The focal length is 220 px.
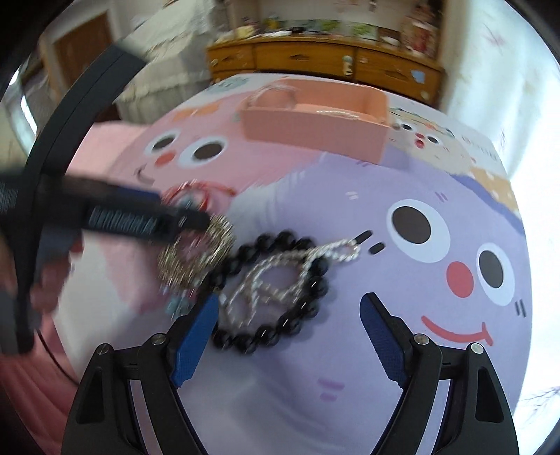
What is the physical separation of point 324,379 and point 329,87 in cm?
42.1

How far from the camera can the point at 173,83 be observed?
135.7 centimetres

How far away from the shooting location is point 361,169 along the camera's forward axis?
0.827 feet

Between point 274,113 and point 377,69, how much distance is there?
0.98 metres

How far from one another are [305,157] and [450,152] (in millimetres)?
270

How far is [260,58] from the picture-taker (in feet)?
3.37

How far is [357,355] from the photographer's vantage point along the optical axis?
0.14 meters

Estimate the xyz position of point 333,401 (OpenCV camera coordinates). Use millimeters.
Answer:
(34, 122, 126)

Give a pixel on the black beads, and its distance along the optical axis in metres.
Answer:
[273,336], 0.151 metres

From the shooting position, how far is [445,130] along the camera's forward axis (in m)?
0.33

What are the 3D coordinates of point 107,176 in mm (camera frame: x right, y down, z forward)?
(-363, -127, 308)

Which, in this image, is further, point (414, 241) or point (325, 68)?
point (325, 68)

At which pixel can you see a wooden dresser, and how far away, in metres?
(326, 60), 0.861 metres

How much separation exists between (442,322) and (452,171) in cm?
23.9

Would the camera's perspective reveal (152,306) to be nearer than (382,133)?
Yes

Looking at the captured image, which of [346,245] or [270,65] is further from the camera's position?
[270,65]

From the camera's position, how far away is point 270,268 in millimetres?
190

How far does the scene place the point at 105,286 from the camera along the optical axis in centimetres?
18.7

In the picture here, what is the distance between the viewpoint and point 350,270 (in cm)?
18.4
